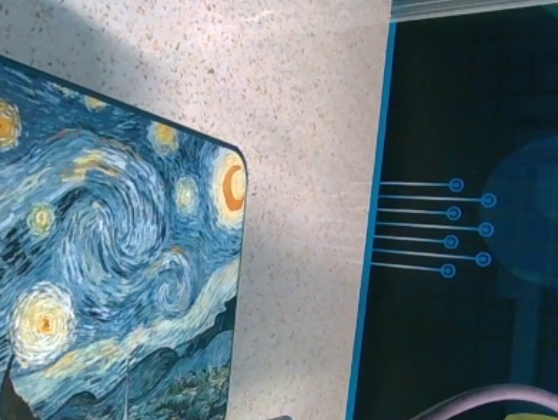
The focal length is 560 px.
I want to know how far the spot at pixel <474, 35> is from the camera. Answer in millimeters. 782 millimeters
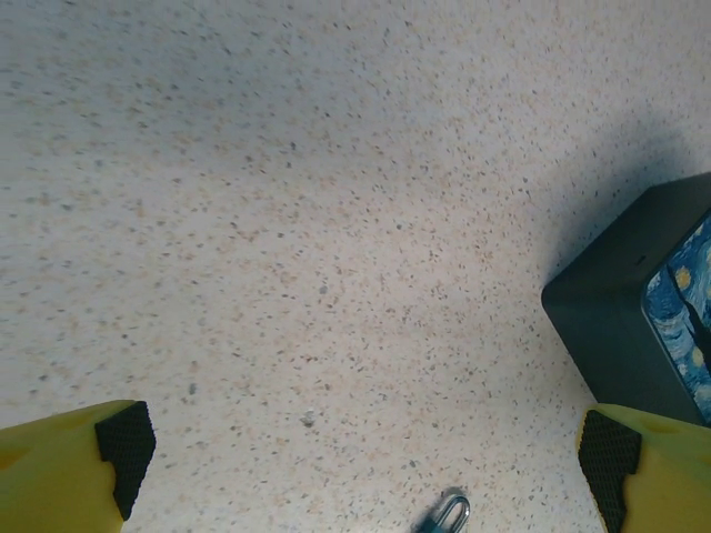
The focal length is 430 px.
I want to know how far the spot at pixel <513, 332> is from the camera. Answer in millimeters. 295 millimeters
